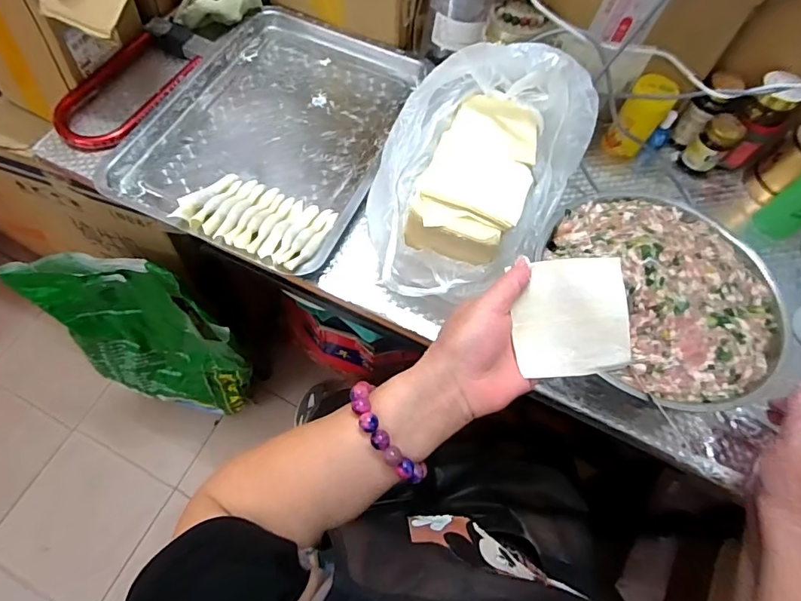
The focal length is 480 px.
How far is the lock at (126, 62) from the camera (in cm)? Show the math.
Edges: (67, 145), (184, 28)
True size: about 21.2 cm
Size in pixels = sqrt((184 - 67)^2 + (145 - 28)^2) = 165 px
Depth = focal length * true size / size in pixels = 480 * 21.2 / 165 = 61.7 cm
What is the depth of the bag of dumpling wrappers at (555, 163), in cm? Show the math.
Edges: (530, 43), (421, 297)
True size: about 26.4 cm
Size in pixels = sqrt((530 - 421)^2 + (297 - 43)^2) = 276 px
Depth = focal length * true size / size in pixels = 480 * 26.4 / 276 = 45.9 cm
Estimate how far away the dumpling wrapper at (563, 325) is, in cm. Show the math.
Edges: (570, 258), (570, 376)
True size: about 8.5 cm
Size in pixels = 376 - 258 = 118 px
Depth = focal length * true size / size in pixels = 480 * 8.5 / 118 = 34.6 cm
